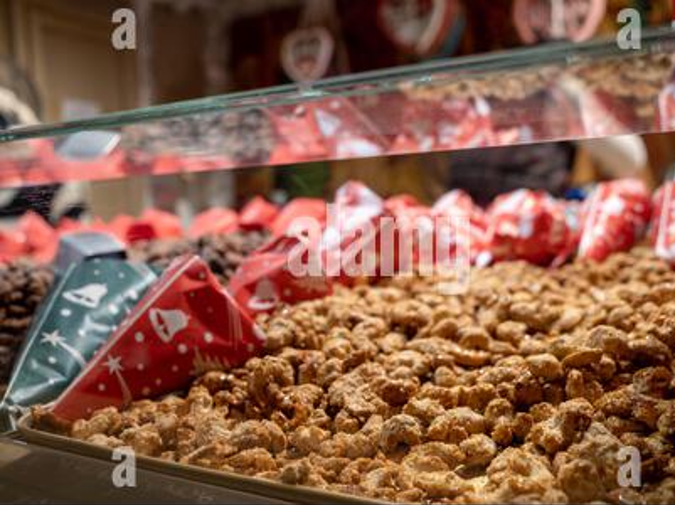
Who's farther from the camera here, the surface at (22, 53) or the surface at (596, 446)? surface at (22, 53)
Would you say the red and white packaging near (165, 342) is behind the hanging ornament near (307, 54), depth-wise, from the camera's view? no
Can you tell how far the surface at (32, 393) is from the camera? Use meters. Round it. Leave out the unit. 0.93
